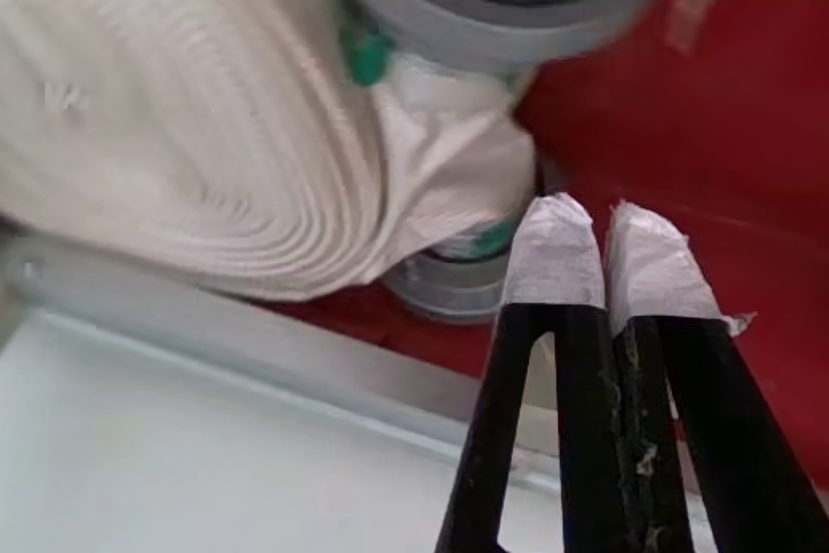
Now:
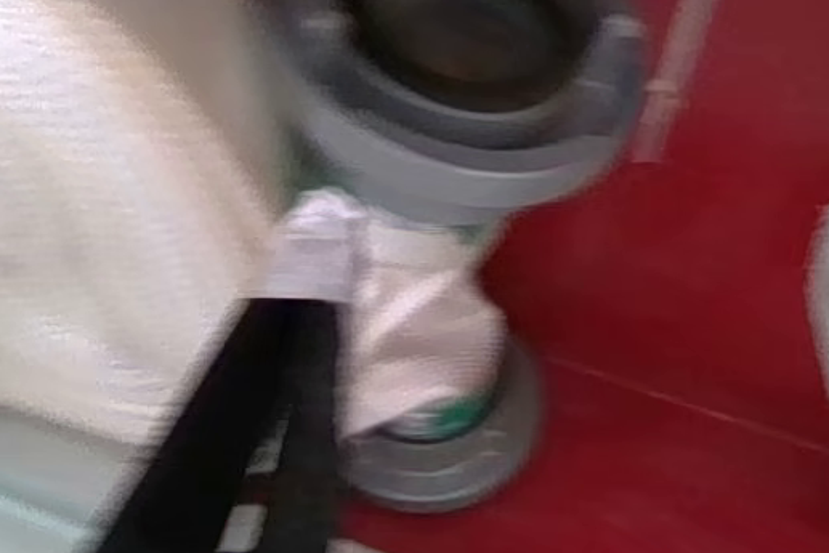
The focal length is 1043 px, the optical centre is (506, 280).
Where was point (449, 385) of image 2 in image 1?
[489, 209]
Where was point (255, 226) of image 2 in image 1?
[314, 81]
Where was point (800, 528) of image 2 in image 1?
[819, 329]
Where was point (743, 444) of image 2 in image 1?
[766, 254]
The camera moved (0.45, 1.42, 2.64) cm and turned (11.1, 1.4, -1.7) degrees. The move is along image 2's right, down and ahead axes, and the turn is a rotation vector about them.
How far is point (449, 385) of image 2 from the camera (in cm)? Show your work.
Same point in image 1: (489, 209)
Lens distortion: small
With the camera's turn undone = (489, 209) rotated by (-11.1, -1.4, 1.7) degrees = (462, 411)
Disparity in y = 411 - 385 = 26 px
Pixels from centre = 411 - 280 = 131 px
Depth = (focal length * move down - pixels from centre * move ahead) / disparity = (1043 * 1.42 - 131 * 2.64) / 26 = (1481.06 - 345.84) / 26 = 1135.22 / 26 = 43.7 cm
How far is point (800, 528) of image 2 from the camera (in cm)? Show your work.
Same point in image 1: (819, 329)
Lens distortion: small
With the camera's turn undone = (819, 329) rotated by (-11.1, -1.4, 1.7) degrees = (795, 544)
Disparity in y = 544 - 528 = 16 px
Pixels from centre = 544 - 280 = 264 px
Depth = (focal length * move down - pixels from centre * move ahead) / disparity = (1043 * 1.42 - 264 * 2.64) / 16 = (1481.06 - 696.96) / 16 = 784.1 / 16 = 49.0 cm
